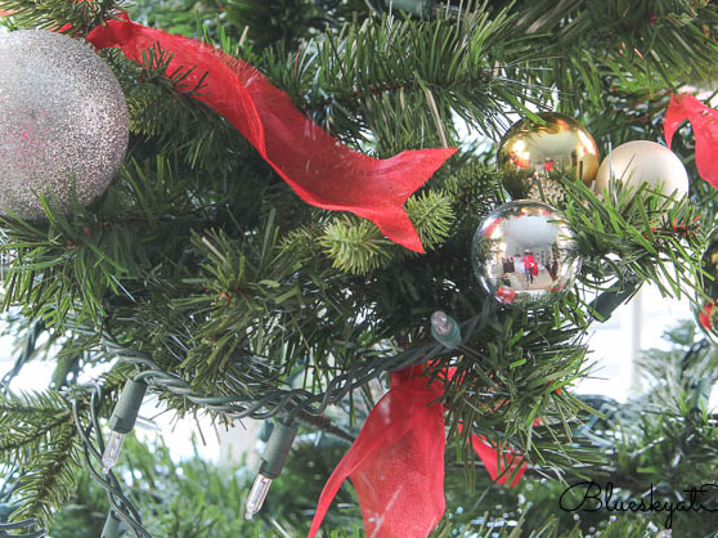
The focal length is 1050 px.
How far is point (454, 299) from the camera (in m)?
0.458
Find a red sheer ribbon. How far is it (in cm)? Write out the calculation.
Pixel: (291, 134)
Edges: (111, 21), (422, 247)
Apparent size = √((422 - 111)² + (247 - 21)²) = 384 px
Actual size ≈ 15.3 cm
Distance = focal length × actual size / apparent size = 1050 × 15.3 / 384 = 41.8 cm
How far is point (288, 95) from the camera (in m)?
0.447
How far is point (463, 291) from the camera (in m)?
0.459
